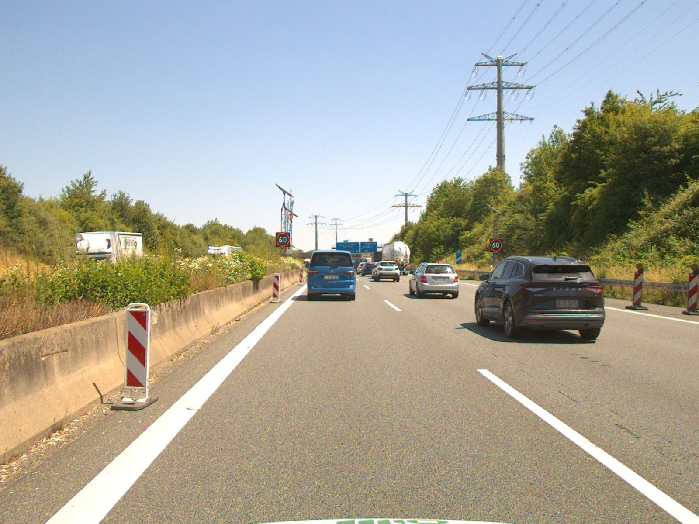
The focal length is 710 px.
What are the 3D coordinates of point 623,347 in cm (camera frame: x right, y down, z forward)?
(489, 145, 1256)

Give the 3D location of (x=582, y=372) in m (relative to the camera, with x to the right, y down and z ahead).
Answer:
(3.22, 1.46, 9.73)

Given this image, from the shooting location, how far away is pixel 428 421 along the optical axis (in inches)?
264

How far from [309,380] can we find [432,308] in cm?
1367

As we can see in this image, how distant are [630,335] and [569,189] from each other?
1869 inches

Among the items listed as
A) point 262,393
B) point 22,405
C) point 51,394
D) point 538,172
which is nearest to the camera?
point 22,405

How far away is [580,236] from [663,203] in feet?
36.4

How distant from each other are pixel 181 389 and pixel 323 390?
1649 millimetres

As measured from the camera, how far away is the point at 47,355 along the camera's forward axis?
251 inches

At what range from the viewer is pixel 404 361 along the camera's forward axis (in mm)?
10719

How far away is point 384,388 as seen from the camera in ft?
27.4

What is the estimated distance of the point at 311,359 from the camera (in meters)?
10.8

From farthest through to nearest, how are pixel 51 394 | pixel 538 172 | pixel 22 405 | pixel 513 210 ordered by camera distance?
1. pixel 538 172
2. pixel 513 210
3. pixel 51 394
4. pixel 22 405

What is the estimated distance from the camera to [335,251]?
26757 mm

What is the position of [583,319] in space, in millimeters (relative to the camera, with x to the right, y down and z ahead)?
(4368, 1018, 13128)

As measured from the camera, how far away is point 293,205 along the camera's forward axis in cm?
6083

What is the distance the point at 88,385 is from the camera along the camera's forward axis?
7226 millimetres

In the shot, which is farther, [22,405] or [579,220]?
[579,220]

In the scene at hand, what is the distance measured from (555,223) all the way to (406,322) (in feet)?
140

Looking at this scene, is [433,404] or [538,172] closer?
[433,404]

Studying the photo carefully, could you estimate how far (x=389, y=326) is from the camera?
53.6ft

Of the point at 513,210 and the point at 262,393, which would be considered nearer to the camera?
the point at 262,393

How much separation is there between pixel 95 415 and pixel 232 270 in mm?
14087
